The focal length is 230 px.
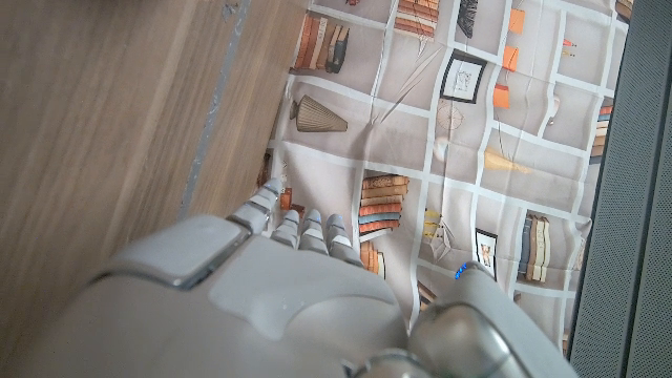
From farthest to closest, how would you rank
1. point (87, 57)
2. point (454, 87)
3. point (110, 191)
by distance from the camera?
1. point (454, 87)
2. point (110, 191)
3. point (87, 57)

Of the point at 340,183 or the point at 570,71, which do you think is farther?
the point at 570,71

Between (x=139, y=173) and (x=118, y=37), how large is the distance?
8.5 cm

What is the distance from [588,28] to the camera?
62.7 cm

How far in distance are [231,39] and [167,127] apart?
12.5cm

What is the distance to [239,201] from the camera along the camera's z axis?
1.429ft

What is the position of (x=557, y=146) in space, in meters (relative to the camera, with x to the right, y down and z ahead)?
(0.569, -0.123, 0.613)

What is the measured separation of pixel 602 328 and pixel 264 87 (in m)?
1.597

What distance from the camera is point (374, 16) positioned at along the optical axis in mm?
561

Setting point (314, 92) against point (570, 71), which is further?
point (570, 71)

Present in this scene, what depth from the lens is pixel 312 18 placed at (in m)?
0.547

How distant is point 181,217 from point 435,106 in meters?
0.568

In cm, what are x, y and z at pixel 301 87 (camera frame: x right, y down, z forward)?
(-8.6, -22.9, 52.7)

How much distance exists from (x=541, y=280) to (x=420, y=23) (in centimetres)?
67.4

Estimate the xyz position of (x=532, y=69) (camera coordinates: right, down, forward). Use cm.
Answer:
(50.0, -30.6, 60.6)

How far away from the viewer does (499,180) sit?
1.925 feet

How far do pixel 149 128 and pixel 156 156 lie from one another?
24mm

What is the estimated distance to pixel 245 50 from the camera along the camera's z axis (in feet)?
0.967

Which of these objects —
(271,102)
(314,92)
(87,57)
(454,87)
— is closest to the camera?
(87,57)

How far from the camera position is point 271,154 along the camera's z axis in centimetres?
51.6

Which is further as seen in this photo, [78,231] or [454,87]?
[454,87]

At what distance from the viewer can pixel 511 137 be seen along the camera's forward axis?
58.9cm

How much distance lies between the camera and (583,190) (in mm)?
624
